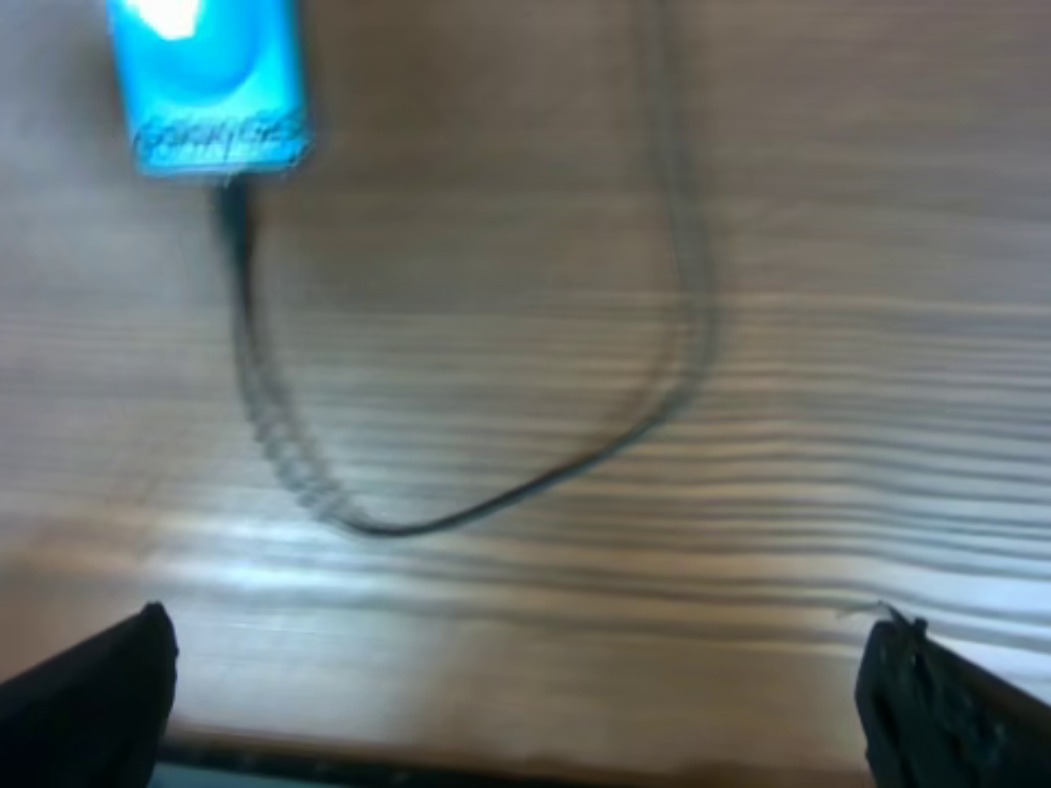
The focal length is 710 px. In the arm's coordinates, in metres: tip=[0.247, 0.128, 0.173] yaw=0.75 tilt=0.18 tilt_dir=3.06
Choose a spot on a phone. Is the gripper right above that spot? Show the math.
Phone: pixel (211, 73)
Going straight down, the gripper lands at: (580, 344)
Gap right in the image ≈ -0.135 m
Gap up in the image ≈ 0.097 m
Image right, in the arm's axes = (cos(yaw), sin(yaw)) = (cos(0.75), sin(0.75)) = (0.732, 0.682)
Image up, in the arm's axes = (-sin(yaw), cos(yaw)) = (-0.682, 0.732)
Move = gap right × image right + gap up × image up = -0.135 × (0.732, 0.682) + 0.097 × (-0.682, 0.732) = (-0.165, -0.021) m
New position = tip + move = (0.247, 0.128) + (-0.165, -0.021) = (0.082, 0.107) m
Length of the move = √((-0.165)² + (-0.021)²) = 0.166 m
Lined up (within 0.02 m)? 0.166 ≥ 0.02, so no
